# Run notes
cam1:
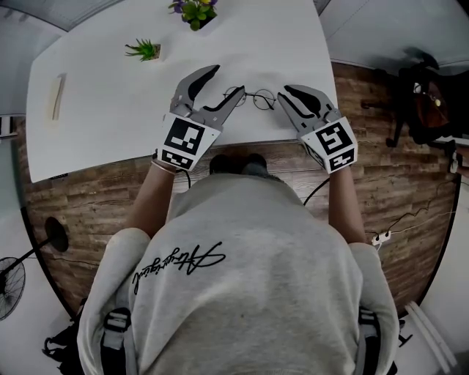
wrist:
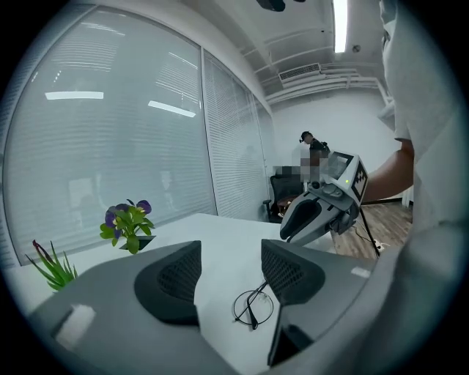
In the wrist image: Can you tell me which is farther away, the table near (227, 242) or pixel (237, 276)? table near (227, 242)
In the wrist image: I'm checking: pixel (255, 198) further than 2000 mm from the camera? No
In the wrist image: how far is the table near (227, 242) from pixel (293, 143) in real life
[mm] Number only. 2778
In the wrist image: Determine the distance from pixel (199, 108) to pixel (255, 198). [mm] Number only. 1043
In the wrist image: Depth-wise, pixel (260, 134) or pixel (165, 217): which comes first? pixel (165, 217)
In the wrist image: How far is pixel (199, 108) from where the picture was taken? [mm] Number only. 661
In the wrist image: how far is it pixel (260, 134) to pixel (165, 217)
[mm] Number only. 1648
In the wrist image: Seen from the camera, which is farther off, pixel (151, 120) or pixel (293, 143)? pixel (293, 143)
